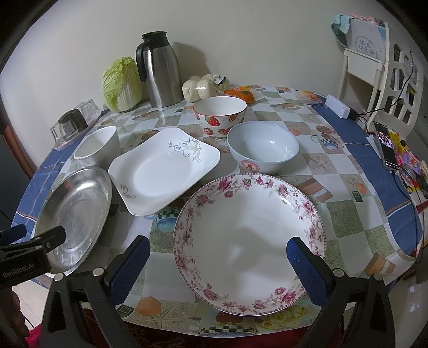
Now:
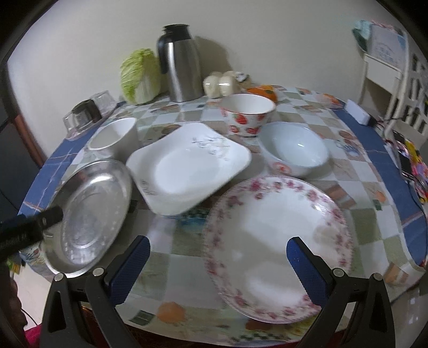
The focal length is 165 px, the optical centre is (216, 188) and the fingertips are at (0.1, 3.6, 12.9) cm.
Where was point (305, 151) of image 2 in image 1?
[276, 147]
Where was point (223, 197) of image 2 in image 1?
[193, 196]
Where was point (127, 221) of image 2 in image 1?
[108, 224]
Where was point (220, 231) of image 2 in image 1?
[190, 228]
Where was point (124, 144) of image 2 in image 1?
[106, 152]
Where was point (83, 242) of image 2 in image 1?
[72, 245]
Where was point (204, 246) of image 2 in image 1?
[174, 243]
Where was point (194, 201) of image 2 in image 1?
[167, 202]
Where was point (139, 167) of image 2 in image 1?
[119, 173]
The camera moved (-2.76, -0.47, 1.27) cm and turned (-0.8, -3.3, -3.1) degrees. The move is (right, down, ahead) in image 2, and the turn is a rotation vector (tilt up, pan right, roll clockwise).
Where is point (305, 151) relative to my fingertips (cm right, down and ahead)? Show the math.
In image 1: (276, 147)
Lens distortion: too large to triangulate
Depth by eye ≈ 24.8 cm
Right of the camera ≈ 15.3 cm
Down from the camera ≈ -6.4 cm
From the fingertips = (right, down, depth) - fingertips = (15.3, -6.4, 24.8) - (0.1, 3.6, 12.9) = (15.2, -10.0, 11.9) cm
Is that point where the fingertips would close? no
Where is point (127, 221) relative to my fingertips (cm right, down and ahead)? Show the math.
In image 1: (108, 224)
Lens distortion: too large to triangulate
Depth by eye ≈ 21.7 cm
Right of the camera ≈ -13.5 cm
Down from the camera ≈ 4.9 cm
From the fingertips = (right, down, depth) - fingertips = (-13.5, 4.9, 21.7) - (0.1, 3.6, 12.9) = (-13.6, 1.3, 8.8) cm
Is that point where the fingertips would close? no
